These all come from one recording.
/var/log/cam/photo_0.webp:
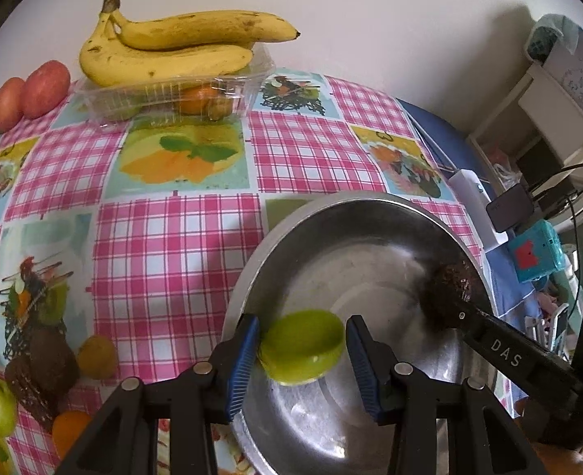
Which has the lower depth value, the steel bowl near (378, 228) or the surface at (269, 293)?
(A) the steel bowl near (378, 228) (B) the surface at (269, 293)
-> B
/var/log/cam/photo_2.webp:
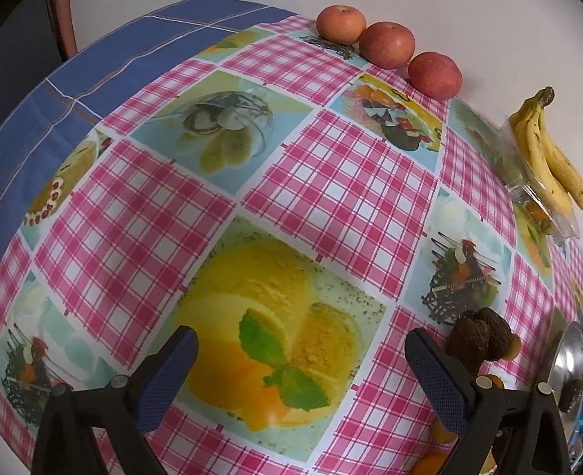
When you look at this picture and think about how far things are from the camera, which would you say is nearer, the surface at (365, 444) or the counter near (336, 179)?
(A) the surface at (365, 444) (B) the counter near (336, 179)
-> A
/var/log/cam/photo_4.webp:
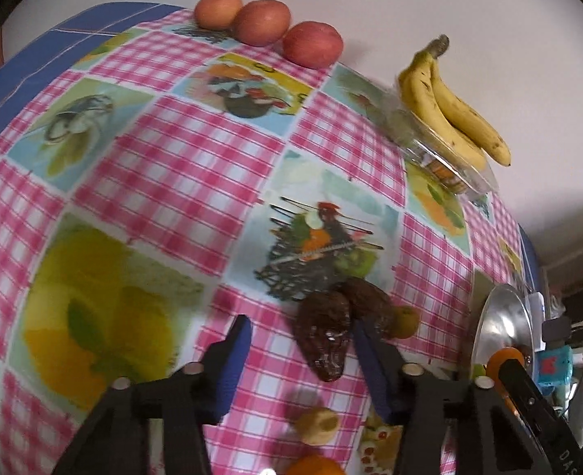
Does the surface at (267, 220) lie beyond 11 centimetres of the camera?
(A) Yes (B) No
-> A
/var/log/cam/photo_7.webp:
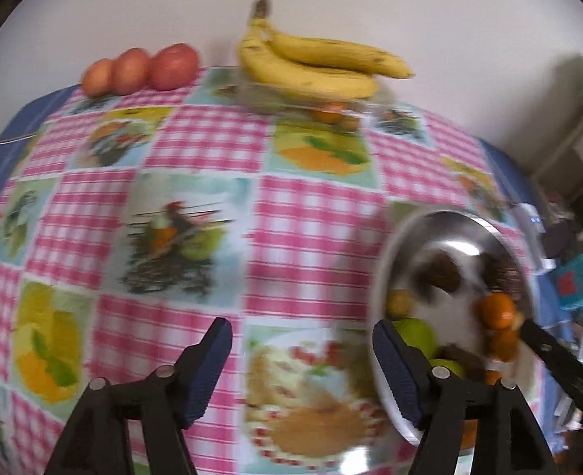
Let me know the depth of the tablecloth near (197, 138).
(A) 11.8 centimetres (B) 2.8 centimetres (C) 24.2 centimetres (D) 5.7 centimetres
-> C
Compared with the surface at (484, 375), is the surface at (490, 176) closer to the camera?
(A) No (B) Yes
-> A
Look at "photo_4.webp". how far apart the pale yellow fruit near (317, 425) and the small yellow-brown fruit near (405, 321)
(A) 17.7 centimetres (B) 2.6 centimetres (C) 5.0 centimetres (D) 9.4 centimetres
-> D
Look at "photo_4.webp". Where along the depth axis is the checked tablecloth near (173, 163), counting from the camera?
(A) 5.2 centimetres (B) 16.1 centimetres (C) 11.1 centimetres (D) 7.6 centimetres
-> B
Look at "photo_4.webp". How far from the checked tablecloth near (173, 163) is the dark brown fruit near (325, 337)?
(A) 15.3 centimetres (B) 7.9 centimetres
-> A
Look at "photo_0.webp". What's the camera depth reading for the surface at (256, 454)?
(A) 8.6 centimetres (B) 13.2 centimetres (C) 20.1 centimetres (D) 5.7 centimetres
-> A
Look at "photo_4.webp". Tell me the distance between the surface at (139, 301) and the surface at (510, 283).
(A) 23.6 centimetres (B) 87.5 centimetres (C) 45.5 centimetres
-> C
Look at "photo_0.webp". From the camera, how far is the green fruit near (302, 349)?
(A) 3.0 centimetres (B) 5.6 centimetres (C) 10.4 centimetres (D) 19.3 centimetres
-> C
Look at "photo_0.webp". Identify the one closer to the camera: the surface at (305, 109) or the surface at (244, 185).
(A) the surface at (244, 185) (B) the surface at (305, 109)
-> A
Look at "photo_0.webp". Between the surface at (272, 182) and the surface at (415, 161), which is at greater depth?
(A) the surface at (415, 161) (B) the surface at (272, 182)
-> A
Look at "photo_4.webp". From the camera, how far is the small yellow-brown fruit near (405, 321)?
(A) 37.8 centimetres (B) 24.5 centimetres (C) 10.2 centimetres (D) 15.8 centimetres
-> D
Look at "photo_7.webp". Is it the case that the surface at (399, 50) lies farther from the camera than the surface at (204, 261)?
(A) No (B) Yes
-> B
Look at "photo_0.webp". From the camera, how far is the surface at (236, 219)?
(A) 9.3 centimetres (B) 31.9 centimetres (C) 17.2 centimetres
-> C
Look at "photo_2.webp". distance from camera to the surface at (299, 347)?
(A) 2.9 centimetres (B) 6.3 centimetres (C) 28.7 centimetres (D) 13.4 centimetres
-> D
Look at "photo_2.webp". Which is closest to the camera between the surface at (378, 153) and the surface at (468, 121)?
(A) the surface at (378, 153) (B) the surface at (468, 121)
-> A
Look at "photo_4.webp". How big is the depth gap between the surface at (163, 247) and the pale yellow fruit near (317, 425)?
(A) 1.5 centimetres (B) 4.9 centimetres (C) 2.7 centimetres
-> C
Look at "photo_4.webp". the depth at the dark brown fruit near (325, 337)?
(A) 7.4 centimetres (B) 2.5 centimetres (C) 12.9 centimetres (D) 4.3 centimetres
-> C
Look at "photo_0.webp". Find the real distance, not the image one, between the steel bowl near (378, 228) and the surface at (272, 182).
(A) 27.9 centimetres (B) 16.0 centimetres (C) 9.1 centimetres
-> C
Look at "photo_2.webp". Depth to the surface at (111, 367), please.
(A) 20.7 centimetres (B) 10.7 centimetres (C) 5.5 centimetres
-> B
